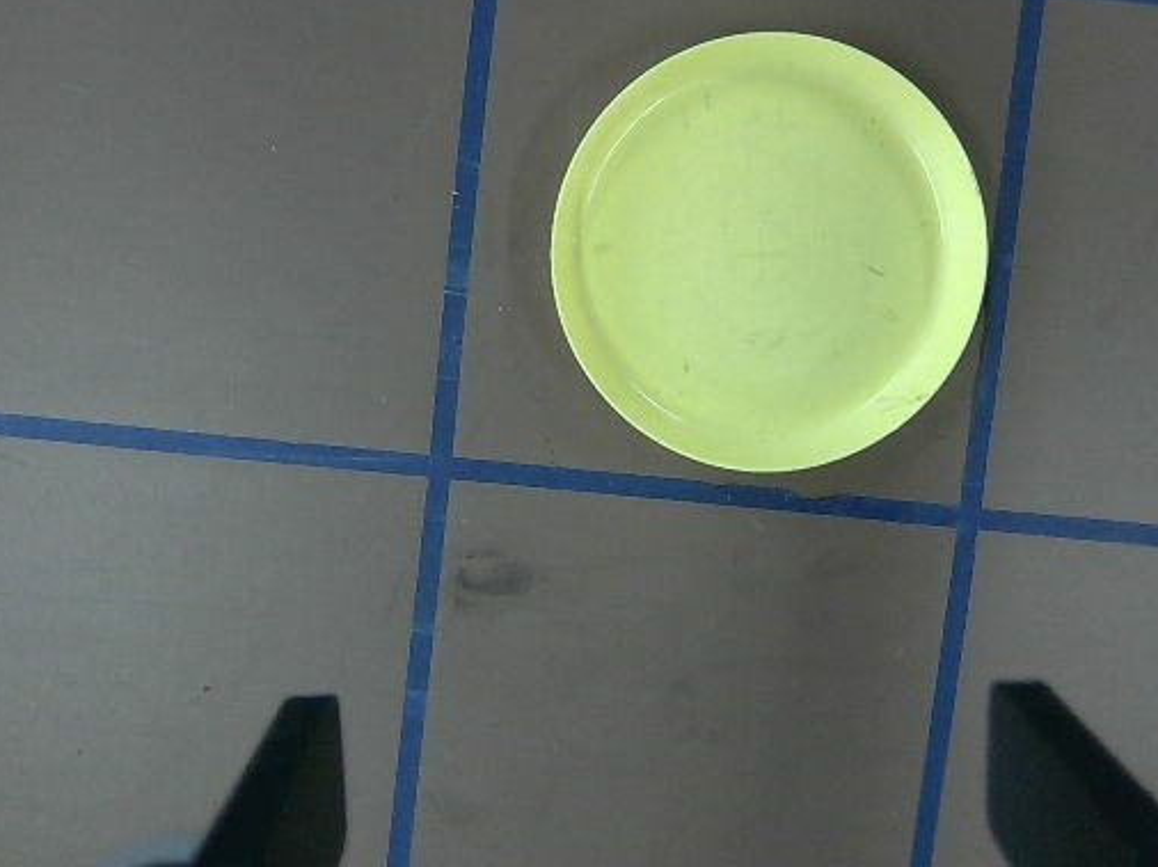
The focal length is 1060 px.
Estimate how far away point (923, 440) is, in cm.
47.2
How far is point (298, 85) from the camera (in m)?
0.452
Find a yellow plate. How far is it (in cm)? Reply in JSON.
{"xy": [767, 252], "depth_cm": 46.0}
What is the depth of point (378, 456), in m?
0.465
